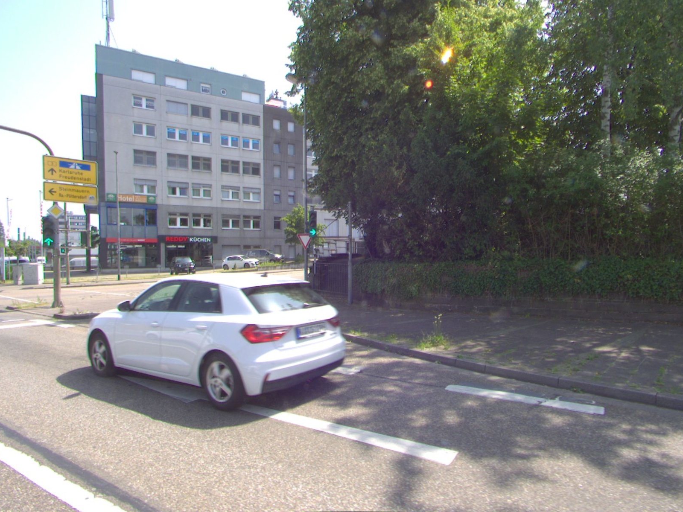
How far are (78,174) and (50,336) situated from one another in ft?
30.9

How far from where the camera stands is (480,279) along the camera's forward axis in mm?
10921

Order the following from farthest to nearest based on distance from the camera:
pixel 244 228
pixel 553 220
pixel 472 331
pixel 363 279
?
pixel 244 228 > pixel 363 279 > pixel 553 220 > pixel 472 331

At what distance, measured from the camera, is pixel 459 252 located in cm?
1242

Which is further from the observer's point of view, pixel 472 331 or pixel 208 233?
pixel 208 233

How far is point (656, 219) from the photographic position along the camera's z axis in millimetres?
9060

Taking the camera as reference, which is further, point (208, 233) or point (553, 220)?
point (208, 233)

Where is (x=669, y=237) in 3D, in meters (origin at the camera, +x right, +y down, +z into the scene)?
(7.13, -0.40, 8.96)

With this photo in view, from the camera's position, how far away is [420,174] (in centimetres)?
1073

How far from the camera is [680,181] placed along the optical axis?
27.8 ft

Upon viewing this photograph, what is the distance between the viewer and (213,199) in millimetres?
50637

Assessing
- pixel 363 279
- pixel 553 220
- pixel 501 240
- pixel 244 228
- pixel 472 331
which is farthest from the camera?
pixel 244 228

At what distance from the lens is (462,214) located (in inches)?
505

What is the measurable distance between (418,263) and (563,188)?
4324 millimetres

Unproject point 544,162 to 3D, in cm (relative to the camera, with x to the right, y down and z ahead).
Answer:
(535, -236, 1095)

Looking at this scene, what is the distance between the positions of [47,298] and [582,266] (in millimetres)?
22764

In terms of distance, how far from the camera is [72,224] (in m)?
32.1

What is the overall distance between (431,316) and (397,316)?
93cm

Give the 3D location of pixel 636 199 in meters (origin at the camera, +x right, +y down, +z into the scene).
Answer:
(6.43, -1.17, 9.00)

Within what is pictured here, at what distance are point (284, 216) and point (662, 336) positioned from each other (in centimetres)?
4975

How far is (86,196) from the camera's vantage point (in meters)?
16.9

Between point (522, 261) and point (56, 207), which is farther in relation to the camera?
point (56, 207)

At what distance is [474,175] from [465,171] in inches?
8.6
